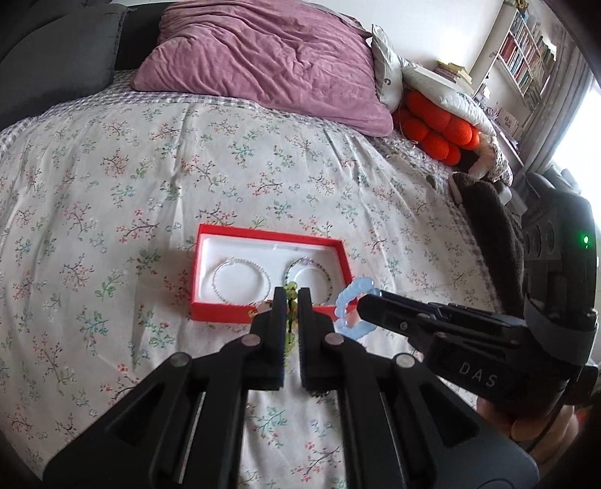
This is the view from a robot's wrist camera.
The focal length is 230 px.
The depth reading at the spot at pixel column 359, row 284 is 6.2 inches.
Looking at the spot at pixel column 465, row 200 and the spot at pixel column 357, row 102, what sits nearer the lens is the spot at pixel column 465, row 200.
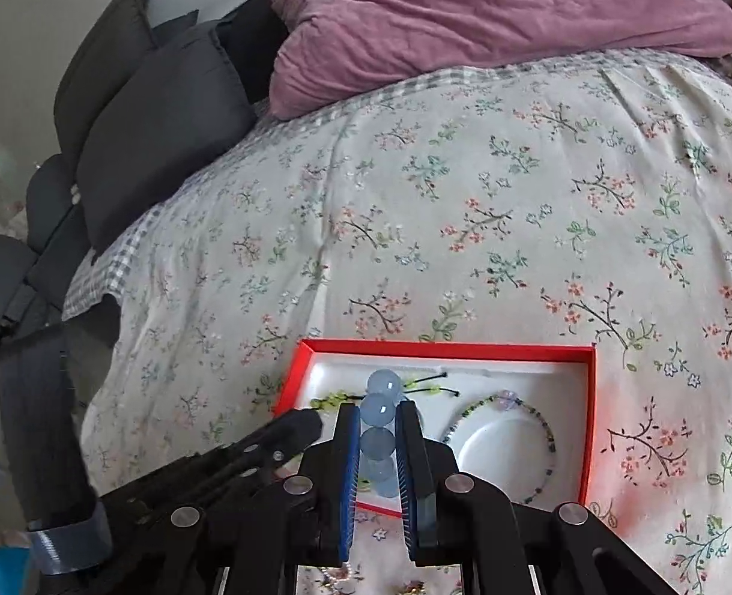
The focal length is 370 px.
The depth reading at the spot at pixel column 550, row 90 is 12.1 inches.
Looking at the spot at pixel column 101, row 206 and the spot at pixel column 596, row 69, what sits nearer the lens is the spot at pixel column 596, row 69.
